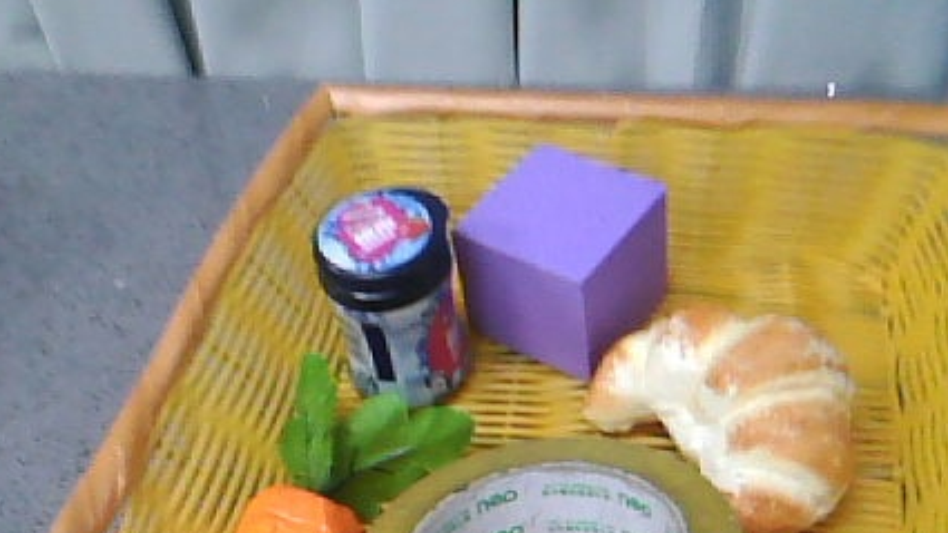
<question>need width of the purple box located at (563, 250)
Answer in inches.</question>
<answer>3</answer>
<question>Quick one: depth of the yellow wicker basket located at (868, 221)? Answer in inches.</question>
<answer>18</answer>
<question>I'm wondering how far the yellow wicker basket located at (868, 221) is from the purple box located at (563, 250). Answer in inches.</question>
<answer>6</answer>
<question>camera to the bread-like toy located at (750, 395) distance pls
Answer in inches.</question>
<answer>15</answer>
